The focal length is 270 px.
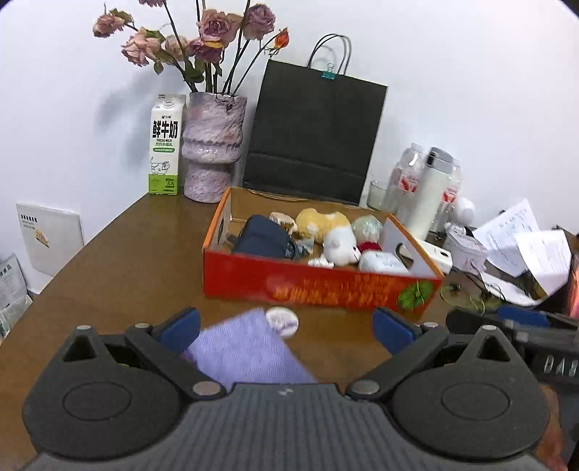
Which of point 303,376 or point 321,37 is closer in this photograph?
point 303,376

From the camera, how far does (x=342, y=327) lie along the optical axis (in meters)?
0.326

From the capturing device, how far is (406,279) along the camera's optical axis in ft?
1.079

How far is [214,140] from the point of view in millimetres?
504

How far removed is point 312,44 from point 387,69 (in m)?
0.191

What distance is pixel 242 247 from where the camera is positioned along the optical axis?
34.7cm

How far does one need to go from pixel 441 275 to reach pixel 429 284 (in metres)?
0.027

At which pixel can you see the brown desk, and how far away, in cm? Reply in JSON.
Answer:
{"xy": [119, 275], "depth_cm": 32.4}

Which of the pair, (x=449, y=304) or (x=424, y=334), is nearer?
(x=424, y=334)

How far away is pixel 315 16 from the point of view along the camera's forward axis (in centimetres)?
46.8

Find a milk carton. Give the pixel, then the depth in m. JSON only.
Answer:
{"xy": [165, 145], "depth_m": 0.529}

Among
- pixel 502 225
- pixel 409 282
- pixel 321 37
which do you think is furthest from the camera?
pixel 502 225

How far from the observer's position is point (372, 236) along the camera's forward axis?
491 mm

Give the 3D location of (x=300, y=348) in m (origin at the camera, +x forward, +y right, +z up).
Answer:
(0.287, 0.014, -0.118)

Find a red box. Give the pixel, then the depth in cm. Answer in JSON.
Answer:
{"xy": [318, 286], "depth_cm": 32.6}

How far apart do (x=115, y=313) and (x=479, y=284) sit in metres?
0.675

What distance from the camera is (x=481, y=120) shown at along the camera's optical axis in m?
0.558

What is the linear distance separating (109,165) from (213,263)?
610mm

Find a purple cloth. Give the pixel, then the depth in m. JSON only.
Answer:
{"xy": [250, 351], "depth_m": 0.252}

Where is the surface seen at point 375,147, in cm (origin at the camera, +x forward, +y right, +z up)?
(62.7, 22.2, 23.9)

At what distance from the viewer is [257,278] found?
1.032 feet
